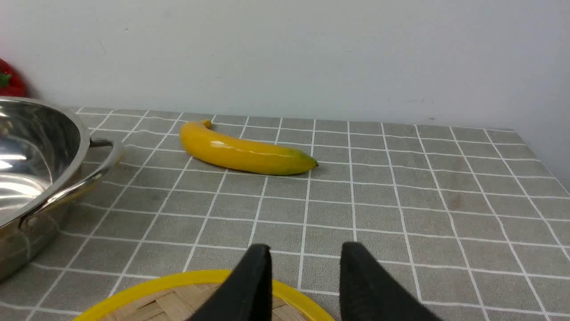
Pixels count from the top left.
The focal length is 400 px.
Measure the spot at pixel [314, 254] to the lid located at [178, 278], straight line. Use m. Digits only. 0.114
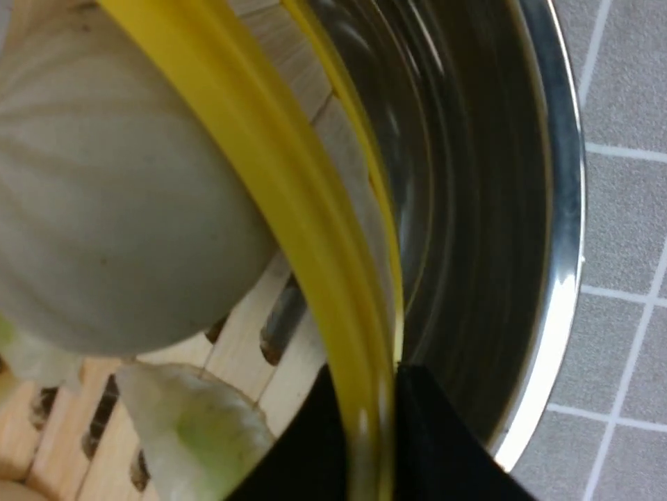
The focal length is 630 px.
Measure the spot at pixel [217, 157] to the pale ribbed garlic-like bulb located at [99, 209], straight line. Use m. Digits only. 0.016
